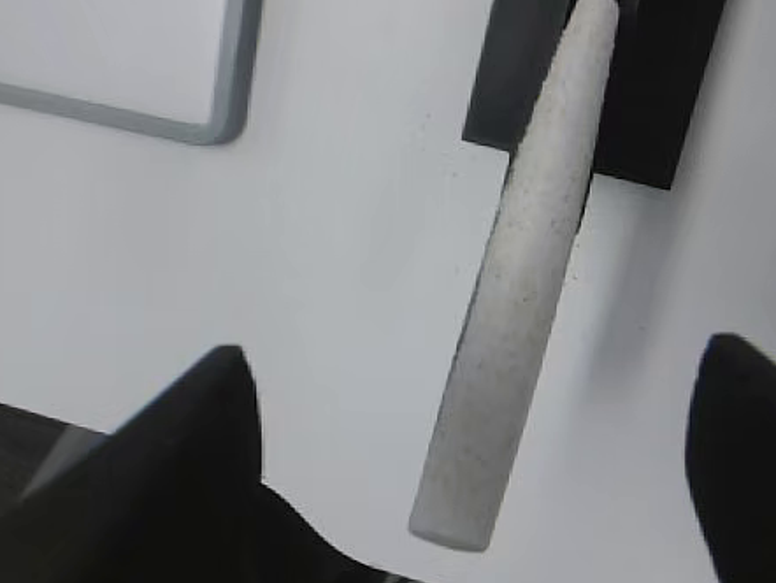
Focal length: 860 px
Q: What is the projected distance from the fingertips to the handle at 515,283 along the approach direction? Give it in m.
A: Approximately 0.057 metres.
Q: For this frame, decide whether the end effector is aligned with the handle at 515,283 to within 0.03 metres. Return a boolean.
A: True
